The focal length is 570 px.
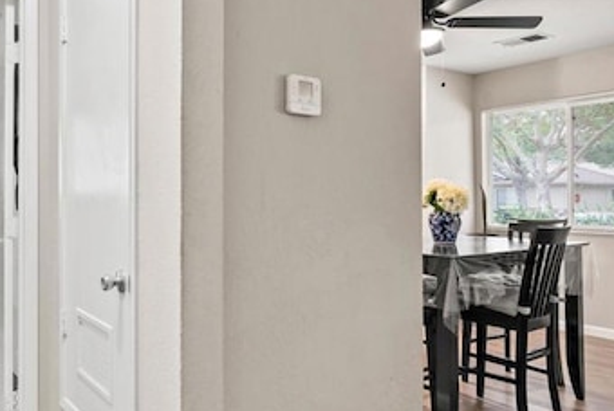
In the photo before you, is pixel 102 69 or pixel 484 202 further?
pixel 484 202

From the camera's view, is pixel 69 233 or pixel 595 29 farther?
pixel 595 29

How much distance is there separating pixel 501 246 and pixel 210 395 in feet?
7.85

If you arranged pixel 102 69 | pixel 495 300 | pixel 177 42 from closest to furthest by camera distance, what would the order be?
pixel 177 42, pixel 102 69, pixel 495 300

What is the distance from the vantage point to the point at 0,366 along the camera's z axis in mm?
2409

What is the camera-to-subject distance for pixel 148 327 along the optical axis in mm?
1482

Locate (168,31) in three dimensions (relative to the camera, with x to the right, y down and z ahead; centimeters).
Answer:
(-35, -44, 138)

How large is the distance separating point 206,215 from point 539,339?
437cm

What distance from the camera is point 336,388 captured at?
1.82 meters

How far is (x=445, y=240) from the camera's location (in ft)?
10.8

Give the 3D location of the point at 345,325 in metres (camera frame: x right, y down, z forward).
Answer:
(0.11, 0.38, 1.84)

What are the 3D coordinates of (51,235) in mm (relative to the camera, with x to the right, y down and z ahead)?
(-1059, 125, 2220)

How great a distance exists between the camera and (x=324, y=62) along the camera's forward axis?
1789mm

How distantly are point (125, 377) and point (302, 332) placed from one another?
1.76ft

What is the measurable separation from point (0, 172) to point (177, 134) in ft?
5.20

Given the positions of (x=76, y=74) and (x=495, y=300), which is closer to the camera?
(x=76, y=74)

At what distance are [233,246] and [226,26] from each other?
598 mm

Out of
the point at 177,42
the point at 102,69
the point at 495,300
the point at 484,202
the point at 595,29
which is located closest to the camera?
the point at 177,42

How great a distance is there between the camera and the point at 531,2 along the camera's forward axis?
162 inches

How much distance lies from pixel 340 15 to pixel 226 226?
796mm

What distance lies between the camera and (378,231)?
196cm

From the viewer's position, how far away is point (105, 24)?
1733 mm

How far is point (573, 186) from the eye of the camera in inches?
220
